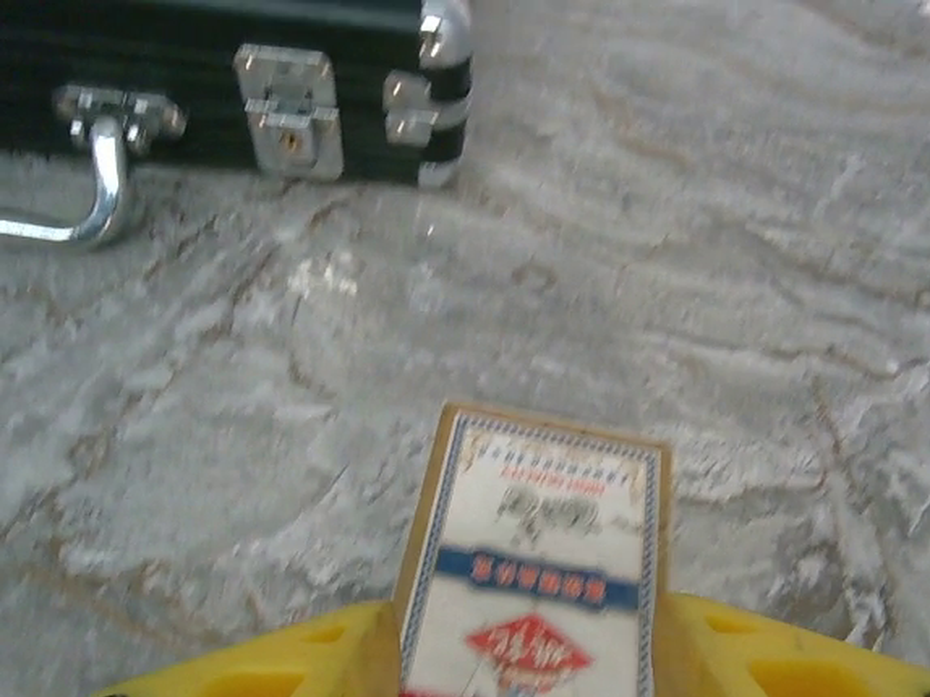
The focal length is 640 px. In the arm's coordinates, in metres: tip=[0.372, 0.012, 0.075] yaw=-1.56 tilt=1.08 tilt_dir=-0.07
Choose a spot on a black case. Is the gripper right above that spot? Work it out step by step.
Black case: pixel (213, 67)
Where the gripper would land: (502, 686)
Gap right in the picture ≈ -0.085 m
Gap up in the picture ≈ 0.153 m
Picture right, in the arm's axes = (cos(yaw), sin(yaw)) = (cos(-1.56), sin(-1.56)) = (0.011, -1.000)
Picture up, in the arm's axes = (-sin(yaw), cos(yaw)) = (1.000, 0.011)
Move = gap right × picture right + gap up × picture up = -0.085 × (0.011, -1.000) + 0.153 × (1.000, 0.011) = (0.152, 0.087) m
New position = tip + move = (0.372, 0.012) + (0.152, 0.087) = (0.524, 0.099) m
Distance to move = √(0.152² + 0.087²) = 0.175 m
Lined up (within 0.02 m)? 0.175 ≥ 0.02, so no
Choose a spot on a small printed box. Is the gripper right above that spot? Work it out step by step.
Small printed box: pixel (551, 568)
Where the gripper would land: (502, 686)
Gap right in the picture ≈ 0.011 m
Gap up in the picture ≈ 0.024 m
Picture right, in the arm's axes = (cos(yaw), sin(yaw)) = (cos(-1.56), sin(-1.56)) = (0.011, -1.000)
Picture up, in the arm's axes = (-sin(yaw), cos(yaw)) = (1.000, 0.011)
Move = gap right × picture right + gap up × picture up = 0.011 × (0.011, -1.000) + 0.024 × (1.000, 0.011) = (0.024, -0.011) m
New position = tip + move = (0.372, 0.012) + (0.024, -0.011) = (0.396, 0.001) m
Distance to move = √(0.024² + (-0.011)²) = 0.026 m
Lined up (within 0.02 m)? 0.026 ≥ 0.02, so no
